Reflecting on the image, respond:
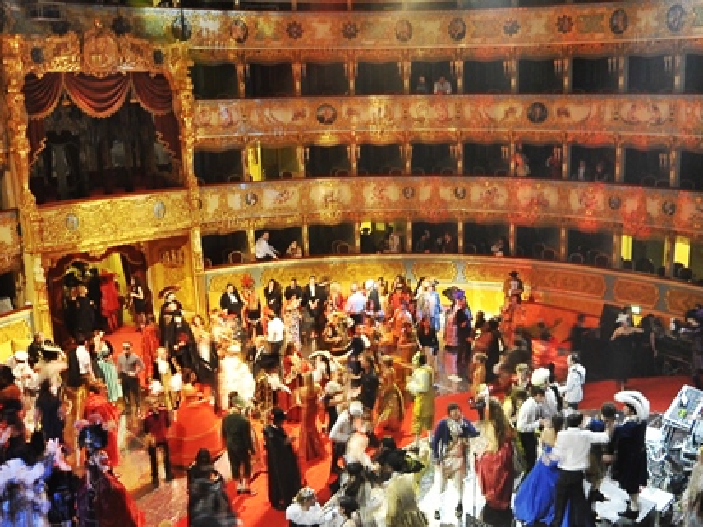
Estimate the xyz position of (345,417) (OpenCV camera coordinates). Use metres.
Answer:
(-0.06, 2.09, 11.62)

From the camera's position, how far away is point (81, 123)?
21981 millimetres

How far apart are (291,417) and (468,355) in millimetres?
5029

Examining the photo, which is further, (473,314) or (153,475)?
(473,314)

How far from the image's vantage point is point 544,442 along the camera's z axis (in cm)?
1055

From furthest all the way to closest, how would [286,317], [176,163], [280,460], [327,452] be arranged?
[176,163] → [286,317] → [327,452] → [280,460]

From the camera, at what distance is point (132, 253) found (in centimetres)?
2260

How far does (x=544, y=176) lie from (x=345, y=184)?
538 cm

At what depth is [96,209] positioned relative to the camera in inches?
809

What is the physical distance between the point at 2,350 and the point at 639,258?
50.1 feet

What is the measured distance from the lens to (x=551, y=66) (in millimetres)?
21769

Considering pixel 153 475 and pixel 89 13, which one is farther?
pixel 89 13

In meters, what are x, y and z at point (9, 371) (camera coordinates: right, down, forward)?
(-5.99, 1.92, 15.84)

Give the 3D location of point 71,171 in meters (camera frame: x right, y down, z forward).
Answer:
(-6.84, -2.27, 21.99)

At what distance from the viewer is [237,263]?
23635mm

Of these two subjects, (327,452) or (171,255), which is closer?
(327,452)

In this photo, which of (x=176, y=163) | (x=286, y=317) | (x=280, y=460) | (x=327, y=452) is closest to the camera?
(x=280, y=460)

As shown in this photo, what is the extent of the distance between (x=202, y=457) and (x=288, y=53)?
14475mm

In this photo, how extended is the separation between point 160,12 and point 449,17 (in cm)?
706

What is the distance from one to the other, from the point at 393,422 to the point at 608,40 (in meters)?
10.9

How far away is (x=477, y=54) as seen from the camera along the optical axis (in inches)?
858

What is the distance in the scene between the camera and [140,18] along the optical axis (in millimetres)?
20378

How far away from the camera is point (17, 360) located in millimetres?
16193
